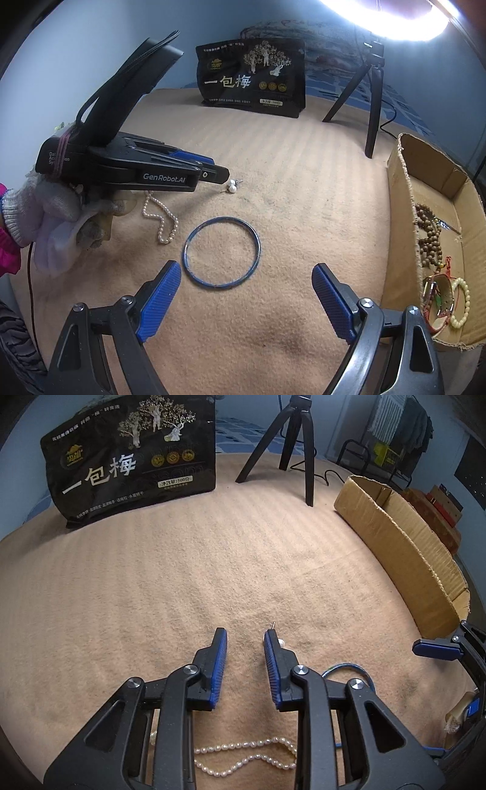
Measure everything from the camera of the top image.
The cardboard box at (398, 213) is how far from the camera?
From where the picture was taken, the cardboard box at (398, 213) is about 14.1 cm away.
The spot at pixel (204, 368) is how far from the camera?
From where the picture was taken, the spot at pixel (204, 368) is about 10.3 cm away.
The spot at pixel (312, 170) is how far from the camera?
From where the picture was taken, the spot at pixel (312, 170) is about 22.4 cm away.
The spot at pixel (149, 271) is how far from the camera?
From where the picture was taken, the spot at pixel (149, 271) is about 15.5 cm away.
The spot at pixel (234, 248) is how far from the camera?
From where the picture was taken, the spot at pixel (234, 248) is about 16.6 cm away.
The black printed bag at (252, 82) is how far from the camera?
From where the picture was taken, the black printed bag at (252, 82) is about 31.2 cm away.
